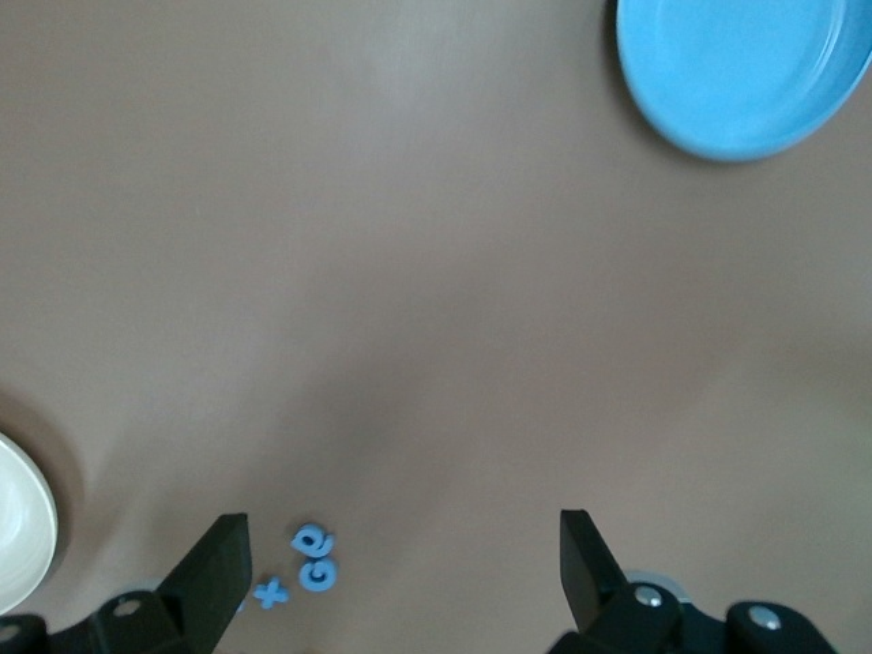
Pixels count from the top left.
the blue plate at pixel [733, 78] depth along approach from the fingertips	0.251 meters
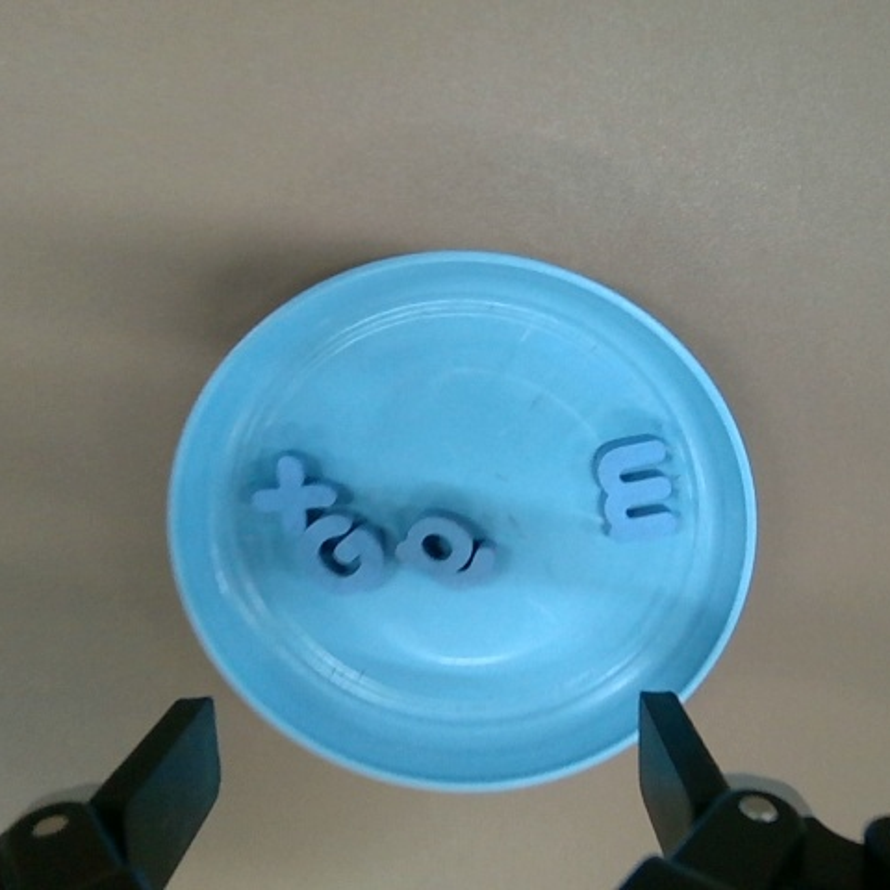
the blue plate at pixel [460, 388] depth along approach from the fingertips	0.090 meters
